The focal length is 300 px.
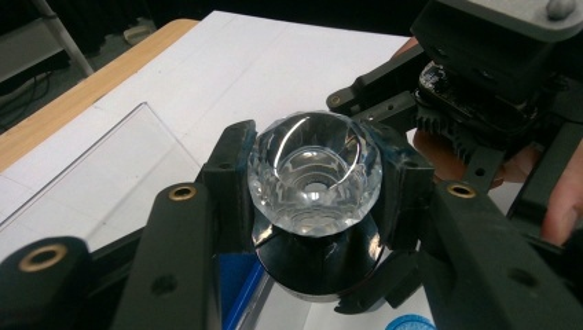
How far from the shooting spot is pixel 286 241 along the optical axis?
0.348 feet

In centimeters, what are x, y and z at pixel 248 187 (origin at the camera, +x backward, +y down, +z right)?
(-8.9, 0.7, -1.3)

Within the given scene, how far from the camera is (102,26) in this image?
178.5 centimetres

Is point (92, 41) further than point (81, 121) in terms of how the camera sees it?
Yes

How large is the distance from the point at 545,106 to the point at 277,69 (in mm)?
328

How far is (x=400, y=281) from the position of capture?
11.4cm

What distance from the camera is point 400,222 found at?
0.086 m

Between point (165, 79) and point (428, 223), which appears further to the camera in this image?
point (165, 79)

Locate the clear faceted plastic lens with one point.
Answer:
(314,176)

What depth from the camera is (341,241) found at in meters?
0.104

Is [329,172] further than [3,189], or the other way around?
[3,189]

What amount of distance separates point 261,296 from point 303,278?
0.125 m

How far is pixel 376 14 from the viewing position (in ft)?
1.958

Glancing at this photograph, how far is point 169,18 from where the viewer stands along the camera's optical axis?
1.212 meters

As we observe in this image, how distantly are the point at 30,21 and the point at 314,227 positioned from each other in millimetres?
1790

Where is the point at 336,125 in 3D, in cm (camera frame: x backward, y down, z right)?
(-9.7, -1.3, 1.4)

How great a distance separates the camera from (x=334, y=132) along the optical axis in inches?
3.82

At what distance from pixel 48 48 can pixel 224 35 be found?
140.9 centimetres
